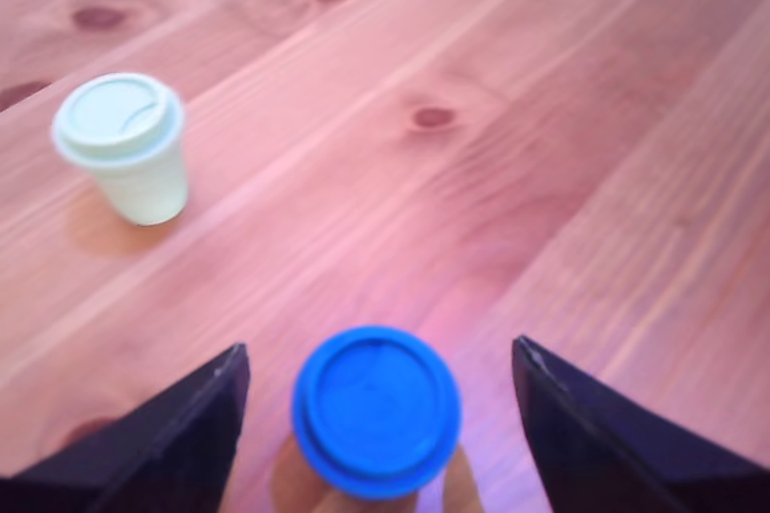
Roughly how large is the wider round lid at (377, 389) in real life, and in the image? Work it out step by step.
Real size ~ 3.5 cm
Edges: (377, 327), (377, 497)
Size in the image = 497 - 327 = 170 px
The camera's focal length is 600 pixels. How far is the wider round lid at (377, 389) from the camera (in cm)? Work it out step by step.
Depth = focal length * real size / size in the image = 600 * 3.5 / 170 = 12.4 cm
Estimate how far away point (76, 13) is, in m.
0.265
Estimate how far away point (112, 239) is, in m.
0.198
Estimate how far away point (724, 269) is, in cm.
19.5
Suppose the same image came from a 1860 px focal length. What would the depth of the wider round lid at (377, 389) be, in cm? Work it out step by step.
Depth = focal length * real size / size in the image = 1860 * 3.5 / 170 = 38.3 cm
